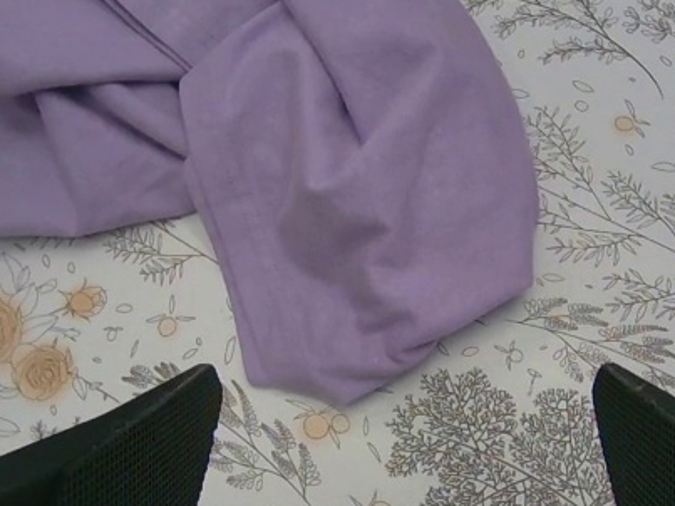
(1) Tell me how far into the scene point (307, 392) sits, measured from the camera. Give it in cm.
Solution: Around 29.1 cm
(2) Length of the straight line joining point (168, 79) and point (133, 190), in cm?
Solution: Around 5.6 cm
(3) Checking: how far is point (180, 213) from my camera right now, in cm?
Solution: Around 33.9 cm
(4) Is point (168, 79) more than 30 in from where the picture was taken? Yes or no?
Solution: No
